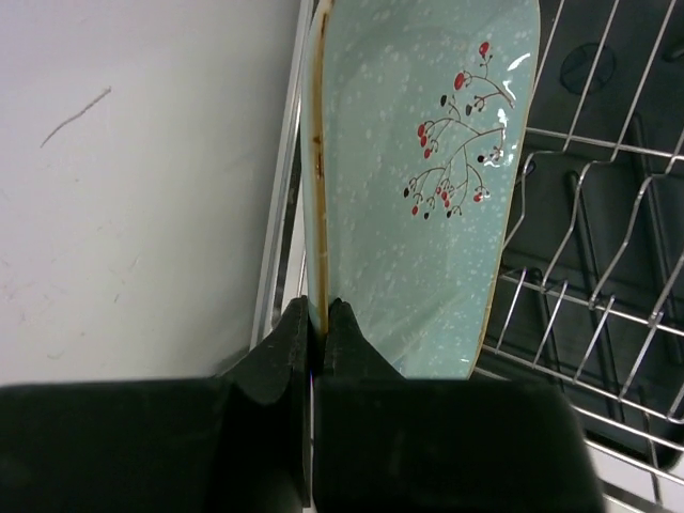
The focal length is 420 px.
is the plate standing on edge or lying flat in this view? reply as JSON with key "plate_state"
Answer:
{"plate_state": "standing on edge"}
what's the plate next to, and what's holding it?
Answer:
The plate is next to a metal wire rack, with its edge between the black gripper fingers.
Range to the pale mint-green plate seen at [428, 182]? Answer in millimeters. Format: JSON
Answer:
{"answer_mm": 177}
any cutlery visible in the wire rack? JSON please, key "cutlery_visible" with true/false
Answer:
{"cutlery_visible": false}
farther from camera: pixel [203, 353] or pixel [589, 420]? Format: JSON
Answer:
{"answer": "pixel [203, 353]"}
